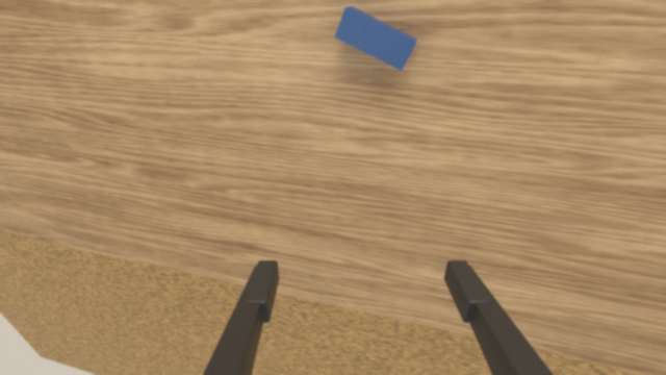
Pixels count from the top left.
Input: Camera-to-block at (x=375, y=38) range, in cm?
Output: 32.1 cm
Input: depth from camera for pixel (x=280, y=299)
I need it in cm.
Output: 222.0 cm
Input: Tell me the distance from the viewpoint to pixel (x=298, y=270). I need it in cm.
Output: 60.1 cm
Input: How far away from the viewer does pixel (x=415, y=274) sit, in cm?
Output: 53.1 cm
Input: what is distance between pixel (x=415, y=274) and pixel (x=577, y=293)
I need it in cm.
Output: 24.2 cm
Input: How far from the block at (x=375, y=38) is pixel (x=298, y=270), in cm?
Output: 44.1 cm
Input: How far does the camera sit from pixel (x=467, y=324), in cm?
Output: 56.4 cm
